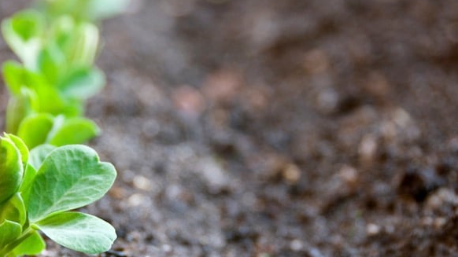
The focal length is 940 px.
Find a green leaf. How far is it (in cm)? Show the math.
Pixel: (68, 181)
Opposite edges: (27, 204), (106, 162)
Size in the image = sqrt((106 - 27)**2 + (204 - 162)**2) = 89 px
Actual size ~ 2.2 cm
Depth = focal length * actual size / size in the image = 940 * 2.2 / 89 = 23.2 cm
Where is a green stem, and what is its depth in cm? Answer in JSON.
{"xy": [7, 254], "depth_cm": 24.0}
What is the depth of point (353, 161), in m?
0.330
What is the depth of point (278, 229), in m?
0.304
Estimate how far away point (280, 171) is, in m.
0.337
